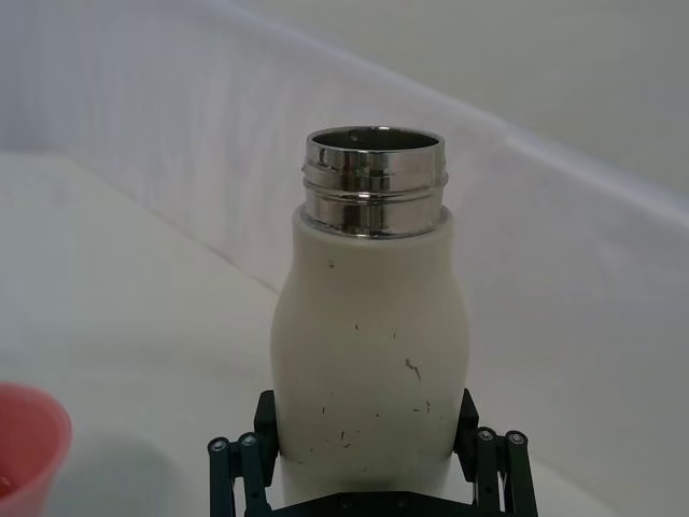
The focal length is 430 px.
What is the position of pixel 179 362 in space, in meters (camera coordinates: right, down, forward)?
(-0.151, 0.087, 0.381)

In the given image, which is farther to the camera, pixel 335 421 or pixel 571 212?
pixel 571 212

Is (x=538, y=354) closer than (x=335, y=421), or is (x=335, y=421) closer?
(x=335, y=421)

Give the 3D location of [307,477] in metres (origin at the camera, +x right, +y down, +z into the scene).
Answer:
(-0.014, 0.073, 0.145)

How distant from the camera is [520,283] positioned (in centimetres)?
41.9

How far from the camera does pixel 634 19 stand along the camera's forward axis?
41.8 centimetres

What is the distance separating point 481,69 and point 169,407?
0.466 metres

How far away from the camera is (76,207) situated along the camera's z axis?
56.5 cm

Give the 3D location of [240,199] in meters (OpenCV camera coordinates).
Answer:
(-0.136, -0.084, 0.541)

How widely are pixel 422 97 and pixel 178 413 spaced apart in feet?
1.181

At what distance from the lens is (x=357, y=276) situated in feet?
0.377

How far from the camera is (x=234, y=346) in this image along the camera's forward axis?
0.431m

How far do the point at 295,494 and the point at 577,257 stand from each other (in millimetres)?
347

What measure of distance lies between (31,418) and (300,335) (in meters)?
0.166

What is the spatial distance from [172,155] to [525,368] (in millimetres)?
512

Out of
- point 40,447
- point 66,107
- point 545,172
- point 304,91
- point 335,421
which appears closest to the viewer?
point 335,421

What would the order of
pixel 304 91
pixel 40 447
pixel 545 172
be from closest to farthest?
pixel 40 447
pixel 545 172
pixel 304 91

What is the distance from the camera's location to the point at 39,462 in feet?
0.667

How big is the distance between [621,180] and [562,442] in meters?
0.270

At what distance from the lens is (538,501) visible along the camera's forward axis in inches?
15.27

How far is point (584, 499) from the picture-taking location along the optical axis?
41.8 cm

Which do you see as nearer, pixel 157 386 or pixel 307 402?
pixel 307 402

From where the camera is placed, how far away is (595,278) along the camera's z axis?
1.281 ft
